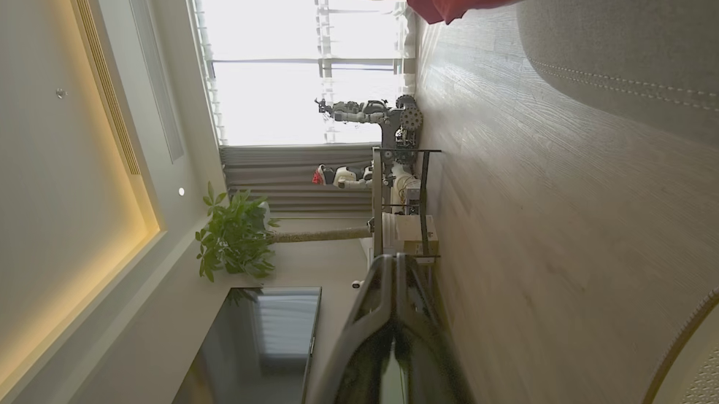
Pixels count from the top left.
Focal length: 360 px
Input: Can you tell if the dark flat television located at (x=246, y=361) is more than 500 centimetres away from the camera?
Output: No.
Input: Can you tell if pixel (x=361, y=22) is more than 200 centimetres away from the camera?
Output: Yes.
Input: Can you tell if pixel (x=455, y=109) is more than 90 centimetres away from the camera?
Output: Yes.
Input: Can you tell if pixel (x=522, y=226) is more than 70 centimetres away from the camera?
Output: Yes.
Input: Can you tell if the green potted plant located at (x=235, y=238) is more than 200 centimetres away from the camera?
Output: Yes.
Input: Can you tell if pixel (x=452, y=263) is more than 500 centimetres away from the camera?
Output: No.
